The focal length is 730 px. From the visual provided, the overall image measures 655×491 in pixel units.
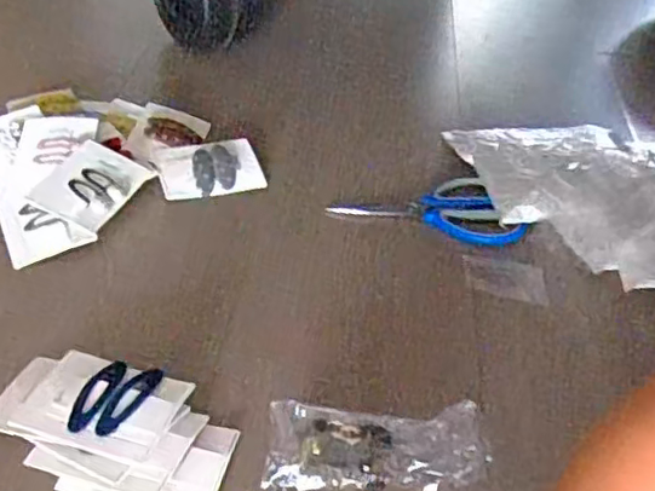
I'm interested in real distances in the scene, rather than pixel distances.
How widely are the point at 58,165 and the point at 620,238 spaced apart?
0.533 m

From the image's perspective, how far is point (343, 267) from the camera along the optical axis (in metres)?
0.675

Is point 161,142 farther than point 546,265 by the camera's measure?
Yes

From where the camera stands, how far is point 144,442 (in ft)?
1.578

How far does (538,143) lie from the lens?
0.754 meters

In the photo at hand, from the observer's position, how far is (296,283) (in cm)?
65.9

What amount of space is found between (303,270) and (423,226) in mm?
127

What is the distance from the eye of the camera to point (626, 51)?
46.56 inches

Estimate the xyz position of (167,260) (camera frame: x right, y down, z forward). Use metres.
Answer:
(-0.144, 0.014, 0.659)

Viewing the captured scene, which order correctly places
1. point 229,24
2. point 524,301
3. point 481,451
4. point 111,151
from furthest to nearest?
point 229,24 → point 111,151 → point 524,301 → point 481,451

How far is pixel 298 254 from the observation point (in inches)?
26.84

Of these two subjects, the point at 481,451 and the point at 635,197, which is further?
the point at 635,197

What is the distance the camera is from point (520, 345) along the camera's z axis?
0.601 m

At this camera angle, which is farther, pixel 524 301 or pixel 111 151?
pixel 111 151

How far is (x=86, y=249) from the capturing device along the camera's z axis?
0.657 m

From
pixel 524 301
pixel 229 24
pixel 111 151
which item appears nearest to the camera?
pixel 524 301

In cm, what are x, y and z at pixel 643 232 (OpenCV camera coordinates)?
(28.4, -1.1, 66.1)

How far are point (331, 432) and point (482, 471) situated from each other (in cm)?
10.3

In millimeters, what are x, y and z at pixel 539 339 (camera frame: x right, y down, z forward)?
(174, 77, 603)

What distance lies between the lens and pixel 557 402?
554 mm

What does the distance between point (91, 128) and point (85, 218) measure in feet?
0.453

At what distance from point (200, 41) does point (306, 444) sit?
69.0 centimetres

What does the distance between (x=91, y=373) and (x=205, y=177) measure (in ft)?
0.916
